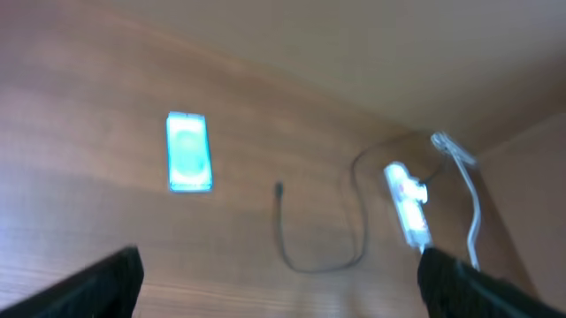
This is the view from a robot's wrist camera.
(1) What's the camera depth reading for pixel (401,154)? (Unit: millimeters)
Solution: Roughly 830 millimeters
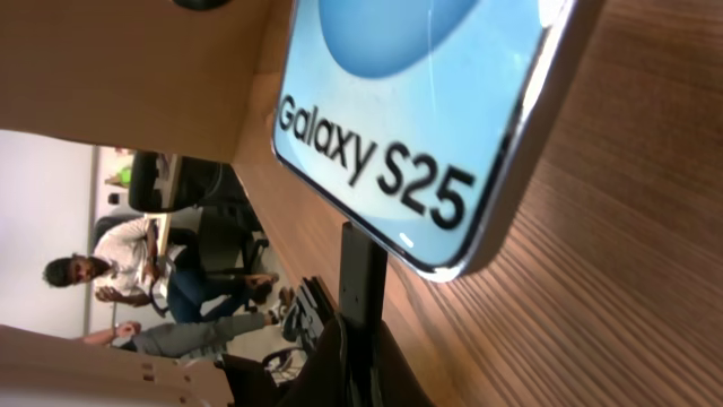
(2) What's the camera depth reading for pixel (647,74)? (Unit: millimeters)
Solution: Roughly 198 millimeters
